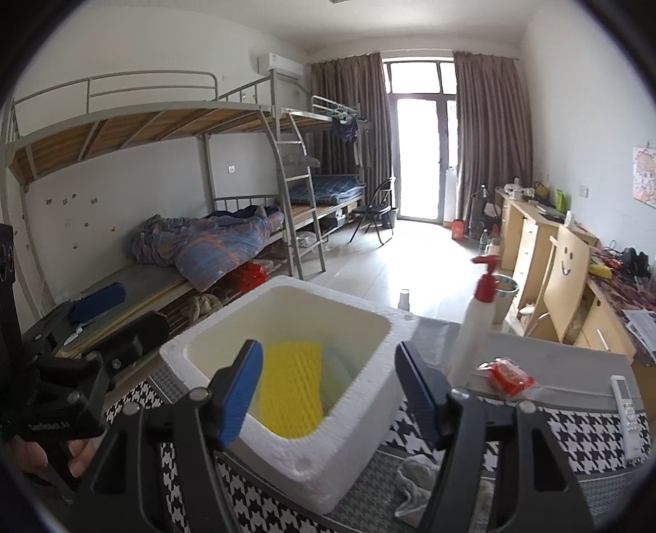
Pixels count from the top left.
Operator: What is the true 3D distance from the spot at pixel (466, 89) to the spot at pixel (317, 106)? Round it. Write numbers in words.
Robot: Seven feet
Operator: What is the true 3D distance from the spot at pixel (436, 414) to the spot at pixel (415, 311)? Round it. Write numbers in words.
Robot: Six feet
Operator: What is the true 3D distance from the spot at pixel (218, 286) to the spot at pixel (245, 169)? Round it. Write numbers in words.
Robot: Five feet
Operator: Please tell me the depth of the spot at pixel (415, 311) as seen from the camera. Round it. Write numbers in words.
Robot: Six feet
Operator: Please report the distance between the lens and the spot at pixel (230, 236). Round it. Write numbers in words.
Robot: Five feet
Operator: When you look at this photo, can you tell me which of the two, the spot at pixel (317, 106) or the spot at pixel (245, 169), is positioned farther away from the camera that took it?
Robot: The spot at pixel (245, 169)
